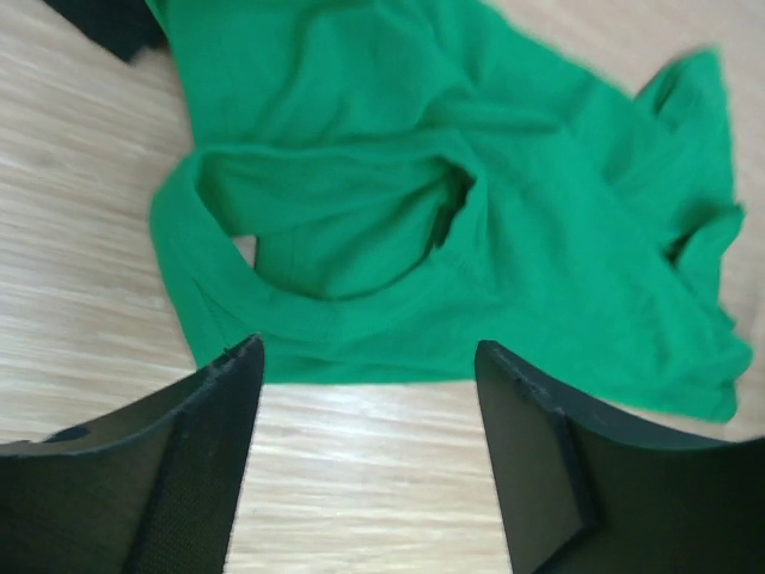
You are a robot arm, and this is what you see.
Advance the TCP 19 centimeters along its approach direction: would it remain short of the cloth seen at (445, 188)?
no
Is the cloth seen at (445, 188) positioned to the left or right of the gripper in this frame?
right
